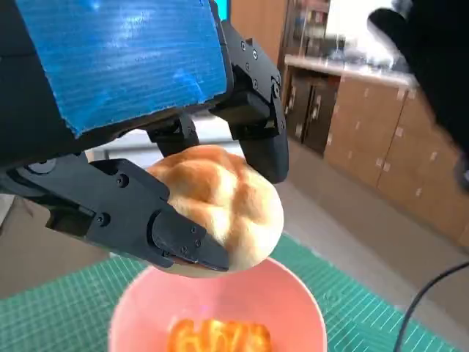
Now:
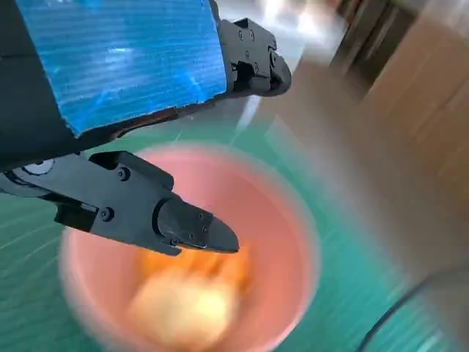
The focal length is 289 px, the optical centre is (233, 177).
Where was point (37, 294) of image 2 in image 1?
out of view
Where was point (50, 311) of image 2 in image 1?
out of view
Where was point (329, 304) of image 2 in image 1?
[352, 340]
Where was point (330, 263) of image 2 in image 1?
[340, 302]
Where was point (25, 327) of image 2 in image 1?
out of view
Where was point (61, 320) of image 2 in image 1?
out of view
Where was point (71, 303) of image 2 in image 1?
out of view
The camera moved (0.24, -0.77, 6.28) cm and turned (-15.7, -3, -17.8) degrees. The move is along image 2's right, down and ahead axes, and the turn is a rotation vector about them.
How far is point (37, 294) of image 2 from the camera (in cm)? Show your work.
Same point in image 1: out of view, so can't triangulate
Estimated depth ≈ 25.9 cm
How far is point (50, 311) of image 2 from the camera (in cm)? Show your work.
Same point in image 1: out of view, so can't triangulate
Estimated depth ≈ 25.3 cm
